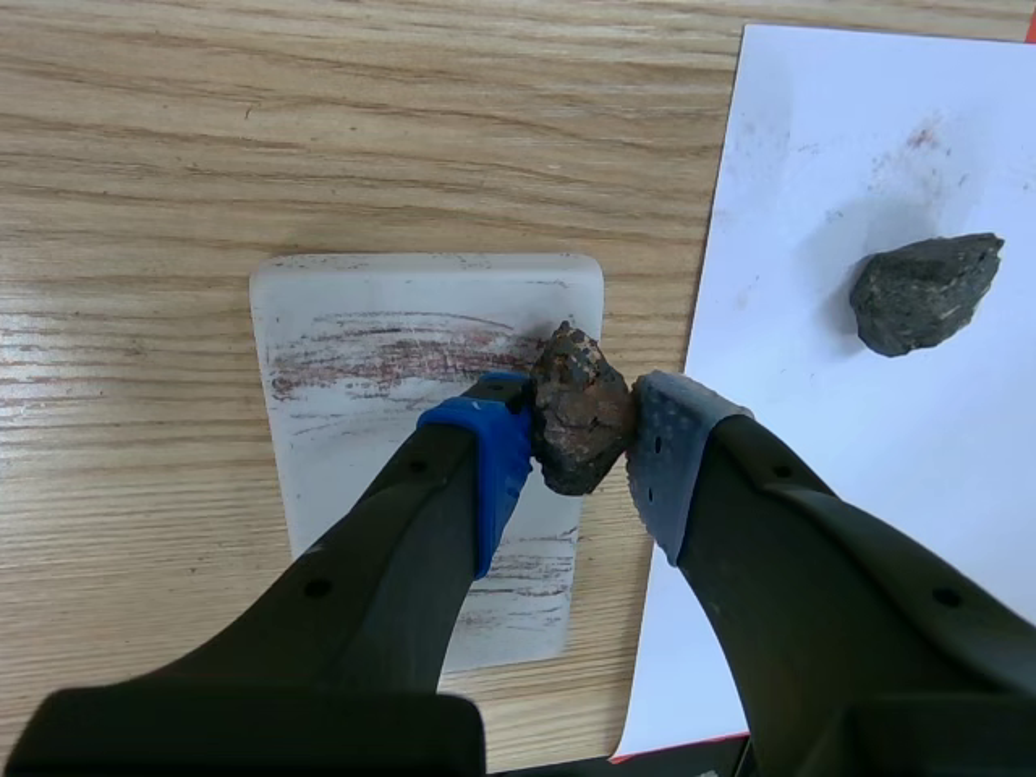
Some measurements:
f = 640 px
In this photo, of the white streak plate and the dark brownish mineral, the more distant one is the dark brownish mineral.
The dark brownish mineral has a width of 0.9 in.
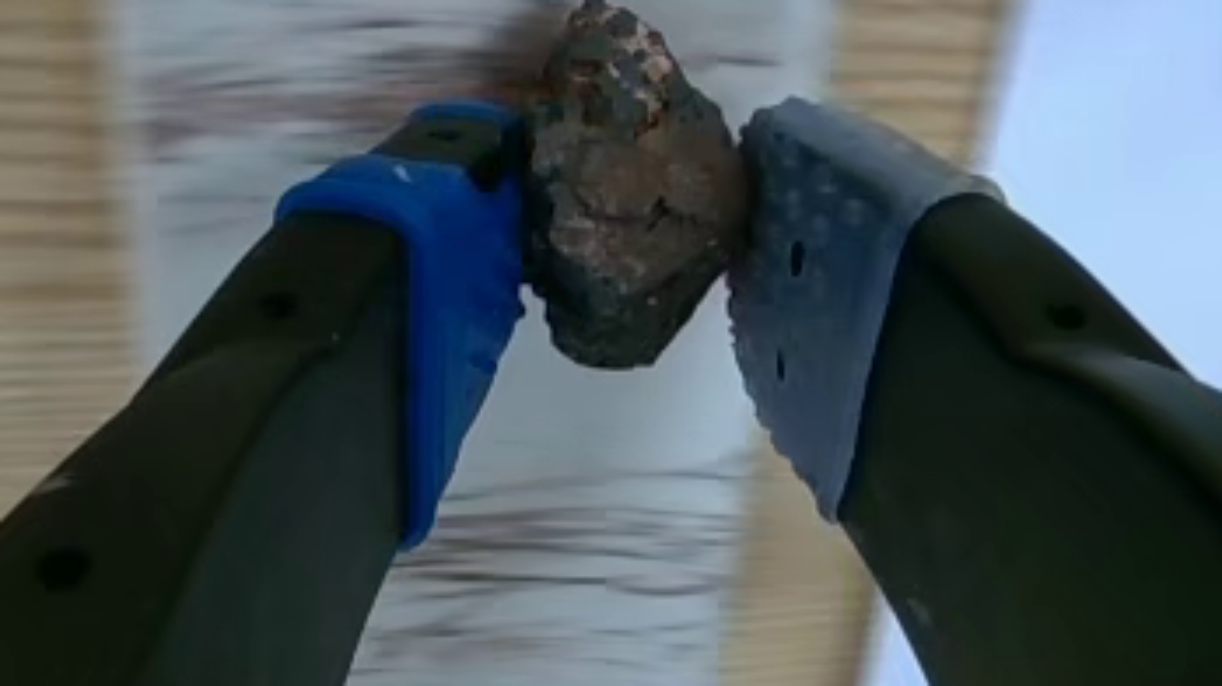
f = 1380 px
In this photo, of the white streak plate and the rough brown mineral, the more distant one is the rough brown mineral.
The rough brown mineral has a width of 0.9 in.
